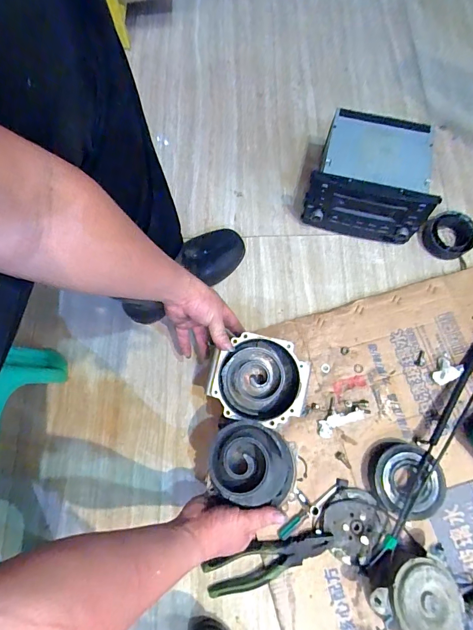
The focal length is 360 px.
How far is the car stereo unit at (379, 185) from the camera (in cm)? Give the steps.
Opposite edges: (310, 174), (441, 200)
True size ≈ 25.1 cm
Size in pixels = √((441 − 310)² + (200 − 174)²) = 134 px
Distance = focal length × true size ÷ size in pixels = 360 × 25.1 ÷ 134 = 67.4 cm
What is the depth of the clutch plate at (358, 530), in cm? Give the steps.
Opposite edges: (372, 496), (333, 554)
True size ≈ 10.6 cm
Size in pixels = √((372 − 333)² + (554 − 496)²) = 70 px
Distance = focal length × true size ÷ size in pixels = 360 × 10.6 ÷ 70 = 54.5 cm
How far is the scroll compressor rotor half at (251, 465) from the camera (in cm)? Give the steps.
Opposite edges: (208, 465), (295, 465)
True size ≈ 11.5 cm
Size in pixels = 295 − 208 = 87 px
Distance = focal length × true size ÷ size in pixels = 360 × 11.5 ÷ 87 = 47.6 cm
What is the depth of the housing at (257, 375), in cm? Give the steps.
Opposite edges: (209, 372), (306, 392)
True size ≈ 15.0 cm
Size in pixels = √((306 − 209)² + (392 − 372)²) = 99 px
Distance = focal length × true size ÷ size in pixels = 360 × 15.0 ÷ 99 = 54.5 cm
